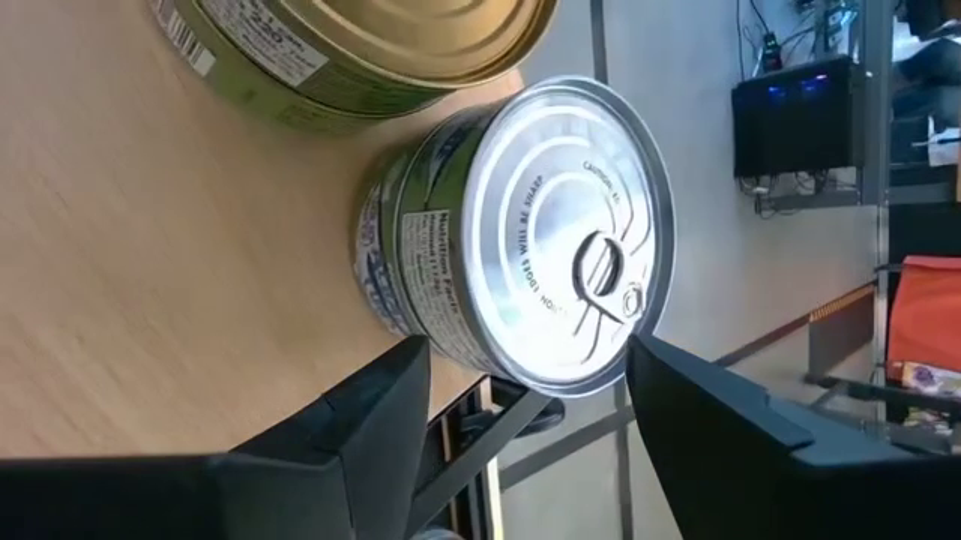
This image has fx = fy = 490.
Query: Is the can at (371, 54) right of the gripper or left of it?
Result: Left
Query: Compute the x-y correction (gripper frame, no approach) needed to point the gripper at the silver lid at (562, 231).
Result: Right by 0.3 inches; up by 0.8 inches
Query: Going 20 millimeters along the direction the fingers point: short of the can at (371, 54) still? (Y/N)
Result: N
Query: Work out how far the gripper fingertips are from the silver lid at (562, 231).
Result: 1.3 inches
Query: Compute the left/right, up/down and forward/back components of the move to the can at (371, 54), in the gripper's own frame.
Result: Left by 1.3 inches; up by 2.4 inches; forward by 0.4 inches
